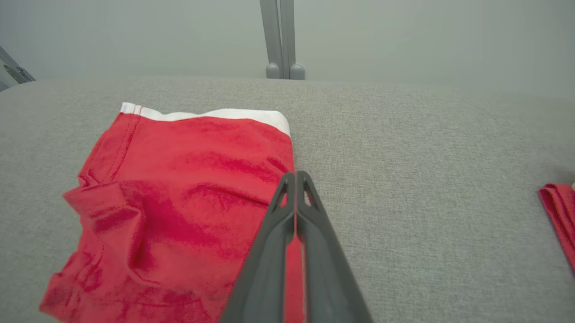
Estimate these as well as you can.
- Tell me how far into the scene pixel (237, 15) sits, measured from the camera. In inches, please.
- Looks like 20.6 inches.
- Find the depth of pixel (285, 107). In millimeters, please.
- 276 millimeters or so.
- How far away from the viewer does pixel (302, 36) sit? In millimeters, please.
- Pixel (302, 36) sits about 534 millimeters away.
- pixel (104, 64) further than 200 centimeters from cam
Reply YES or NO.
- NO
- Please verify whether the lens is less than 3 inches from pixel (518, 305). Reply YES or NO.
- NO
